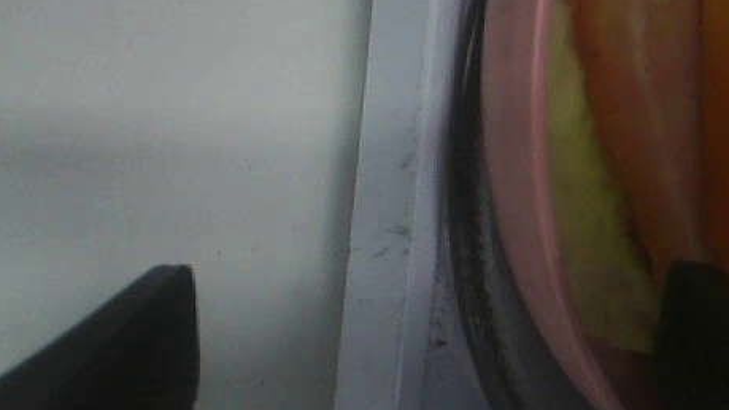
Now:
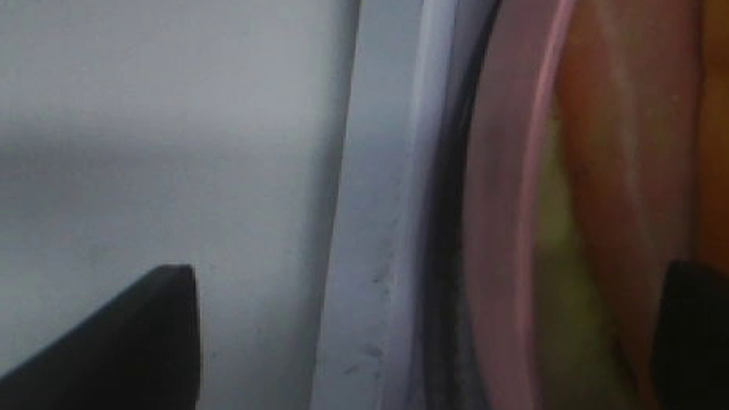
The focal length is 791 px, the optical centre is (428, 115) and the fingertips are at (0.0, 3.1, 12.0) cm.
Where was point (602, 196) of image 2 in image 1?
[613, 78]
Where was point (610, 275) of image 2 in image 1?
[622, 157]
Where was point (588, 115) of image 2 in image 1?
out of view
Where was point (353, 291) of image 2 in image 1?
[381, 179]
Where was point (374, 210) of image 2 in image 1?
[398, 99]
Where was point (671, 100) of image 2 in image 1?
out of view
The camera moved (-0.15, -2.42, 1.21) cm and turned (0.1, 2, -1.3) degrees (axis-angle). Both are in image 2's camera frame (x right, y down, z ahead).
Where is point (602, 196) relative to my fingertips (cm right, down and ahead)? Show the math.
Same point in image 1: (613, 78)
Lens distortion: small
Without the rotation = (613, 78) rotated by (-0.1, -2, 1.3) degrees = (585, 84)
Disparity in y = 84 − 196 = -112 px
Pixels from centre = 84 − 115 = -31 px
Depth = (focal length × move down − pixels from centre × move ahead) / disparity = (791 × (-2.42) − (-31) × 1.21) / (-112) = (-1914.22 − (-37.51)) / (-112) = -1876.71 / (-112) = 16.8 cm
Right of the camera = (x − centre x) × depth / focal length = (602 − 428) × 16.8 / 791 = 3.7 cm
Down from the camera = (y − centre y) × depth / focal length = (196 − 115) × 16.8 / 791 = 1.7 cm
Offset = (right, down, depth) − fingertips = (3.7, 1.7, 16.8) − (0.0, 3.1, 12.0) = (3.7, -1.4, 4.8) cm
Between the fingers? no
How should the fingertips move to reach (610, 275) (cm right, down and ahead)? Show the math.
Same point in image 1: (622, 157)
Lens distortion: small
Without the rotation = (622, 157) rotated by (-0.1, -2, 1.3) degrees = (592, 162)
Disparity in y = 162 − 275 = -113 px
Pixels from centre = 162 − 115 = 47 px
Depth = (focal length × move down − pixels from centre × move ahead) / disparity = (791 × (-2.42) − 47 × 1.21) / (-113) = (-1914.22 − 56.87) / (-113) = -1971.09 / (-113) = 17.4 cm
Right of the camera = (x − centre x) × depth / focal length = (610 − 428) × 17.4 / 791 = 4.0 cm
Down from the camera = (y − centre y) × depth / focal length = (275 − 115) × 17.4 / 791 = 3.5 cm
Offset = (right, down, depth) − fingertips = (4.0, 3.5, 17.4) − (0.0, 3.1, 12.0) = (4.0, 0.4, 5.4) cm
Between the fingers? no
